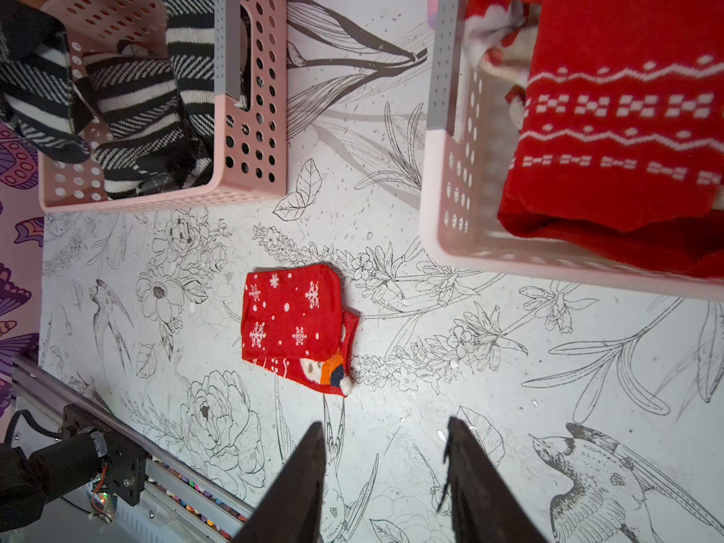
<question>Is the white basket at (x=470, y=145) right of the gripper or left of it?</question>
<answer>Right.</answer>
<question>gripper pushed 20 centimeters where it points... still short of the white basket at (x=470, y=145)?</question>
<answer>No.</answer>
